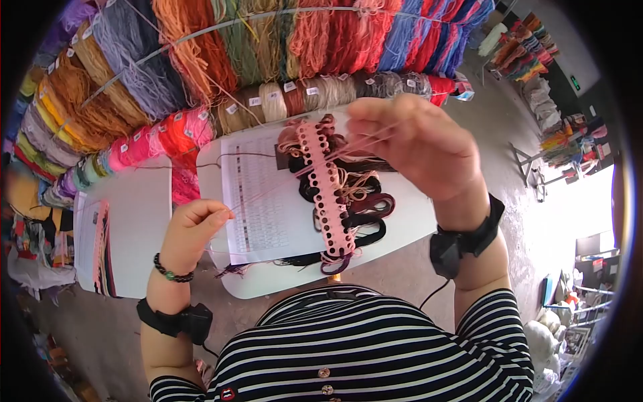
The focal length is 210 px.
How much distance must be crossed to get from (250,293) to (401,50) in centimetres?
66.7

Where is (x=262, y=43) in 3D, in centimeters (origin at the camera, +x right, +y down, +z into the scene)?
(-9.6, -29.7, 29.0)

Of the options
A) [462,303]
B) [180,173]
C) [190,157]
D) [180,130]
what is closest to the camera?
[462,303]

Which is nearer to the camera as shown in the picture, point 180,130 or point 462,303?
point 462,303

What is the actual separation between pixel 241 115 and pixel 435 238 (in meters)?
0.437

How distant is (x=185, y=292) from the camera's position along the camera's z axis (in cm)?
24.8

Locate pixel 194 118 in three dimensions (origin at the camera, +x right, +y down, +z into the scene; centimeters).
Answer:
(-28.2, -19.9, 39.4)

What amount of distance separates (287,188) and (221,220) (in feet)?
0.696

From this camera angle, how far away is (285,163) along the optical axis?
448mm

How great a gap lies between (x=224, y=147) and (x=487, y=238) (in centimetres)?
53.1

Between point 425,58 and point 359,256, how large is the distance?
1.763 feet

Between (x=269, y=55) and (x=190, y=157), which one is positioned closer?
(x=269, y=55)

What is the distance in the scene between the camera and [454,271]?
0.658 feet

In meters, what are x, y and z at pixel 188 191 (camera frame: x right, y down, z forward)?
(-0.466, -0.043, 0.661)

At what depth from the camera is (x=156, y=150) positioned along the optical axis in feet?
1.340

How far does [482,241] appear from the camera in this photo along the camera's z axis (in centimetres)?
17.4

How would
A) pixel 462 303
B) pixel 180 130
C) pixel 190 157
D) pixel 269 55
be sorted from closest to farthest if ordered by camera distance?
pixel 462 303 < pixel 269 55 < pixel 180 130 < pixel 190 157

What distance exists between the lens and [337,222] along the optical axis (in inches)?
16.44

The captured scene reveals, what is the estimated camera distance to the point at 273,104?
0.414 meters

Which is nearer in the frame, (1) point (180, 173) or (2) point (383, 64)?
(2) point (383, 64)

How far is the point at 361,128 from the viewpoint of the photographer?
16.4cm

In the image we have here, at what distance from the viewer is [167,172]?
424mm

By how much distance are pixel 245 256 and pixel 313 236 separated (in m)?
0.149
